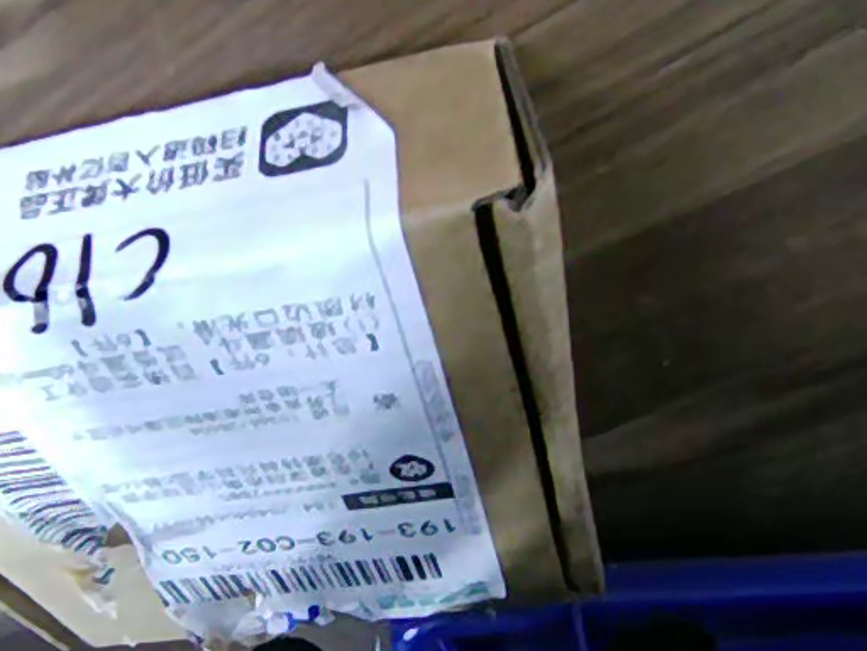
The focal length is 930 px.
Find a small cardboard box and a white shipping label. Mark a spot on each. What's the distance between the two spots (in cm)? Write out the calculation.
Small cardboard box: at (480, 190), depth ≈ 9.7 cm
White shipping label: at (156, 267), depth ≈ 10.5 cm
Difference across the image ≈ 3.6 cm
Depth difference = 10.5 - 9.7 = 0.8 cm
Straight-line distance = √(difference across the image² + depth difference²) = √(3.6² + 0.8²) = 3.7 cm
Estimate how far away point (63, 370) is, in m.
0.111
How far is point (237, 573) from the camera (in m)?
0.138
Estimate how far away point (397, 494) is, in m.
0.129
